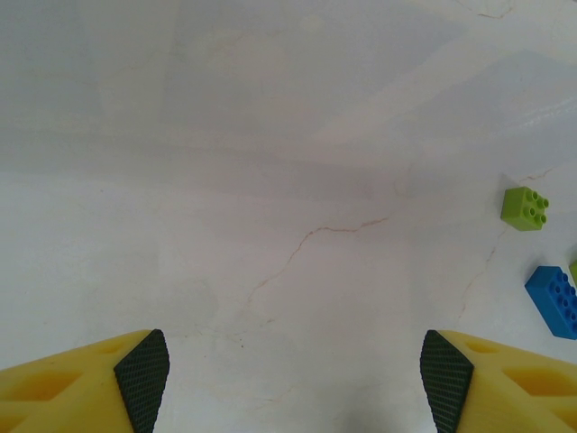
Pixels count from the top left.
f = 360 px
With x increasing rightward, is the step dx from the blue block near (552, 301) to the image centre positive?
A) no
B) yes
A
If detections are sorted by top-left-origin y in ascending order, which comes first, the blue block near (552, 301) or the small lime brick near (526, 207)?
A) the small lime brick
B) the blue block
A
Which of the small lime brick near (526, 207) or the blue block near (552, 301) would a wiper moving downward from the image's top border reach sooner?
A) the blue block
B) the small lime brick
B
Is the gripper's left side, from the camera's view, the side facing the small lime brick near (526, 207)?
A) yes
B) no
B
